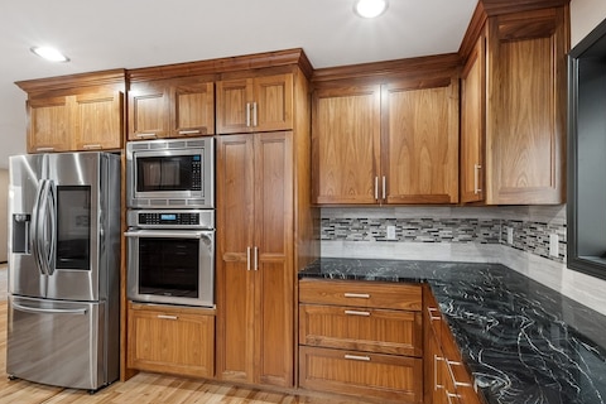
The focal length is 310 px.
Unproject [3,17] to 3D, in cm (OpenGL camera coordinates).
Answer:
(-160, 100, -189)

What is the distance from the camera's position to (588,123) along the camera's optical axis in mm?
1230

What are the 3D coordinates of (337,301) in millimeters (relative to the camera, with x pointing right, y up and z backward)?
(244, -657, -2030)

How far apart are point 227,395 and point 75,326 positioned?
121 cm

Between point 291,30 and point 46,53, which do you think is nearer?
point 291,30

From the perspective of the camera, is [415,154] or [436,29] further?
[415,154]

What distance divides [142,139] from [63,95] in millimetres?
796

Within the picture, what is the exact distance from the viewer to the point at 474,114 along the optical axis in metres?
1.72

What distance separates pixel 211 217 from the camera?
2277 millimetres

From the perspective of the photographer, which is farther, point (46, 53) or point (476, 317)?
point (46, 53)

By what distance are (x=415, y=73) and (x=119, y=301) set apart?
9.08ft

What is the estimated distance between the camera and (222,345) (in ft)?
7.44

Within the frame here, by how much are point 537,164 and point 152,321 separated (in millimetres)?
2700

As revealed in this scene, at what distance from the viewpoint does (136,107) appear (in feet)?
8.23

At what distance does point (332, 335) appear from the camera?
2040 mm

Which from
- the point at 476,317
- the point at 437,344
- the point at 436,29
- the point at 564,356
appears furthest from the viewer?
the point at 436,29

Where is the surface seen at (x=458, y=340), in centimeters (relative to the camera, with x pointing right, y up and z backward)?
(53, -47, -99)

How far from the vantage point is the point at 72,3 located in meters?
1.73

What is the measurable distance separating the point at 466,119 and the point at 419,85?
436 mm

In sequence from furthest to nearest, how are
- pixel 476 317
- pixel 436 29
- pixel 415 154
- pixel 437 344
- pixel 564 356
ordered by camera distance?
pixel 415 154
pixel 436 29
pixel 437 344
pixel 476 317
pixel 564 356

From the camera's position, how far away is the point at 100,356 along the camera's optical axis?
7.85 ft

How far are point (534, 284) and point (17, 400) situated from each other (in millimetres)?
3502

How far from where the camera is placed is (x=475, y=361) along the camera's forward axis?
2.74ft
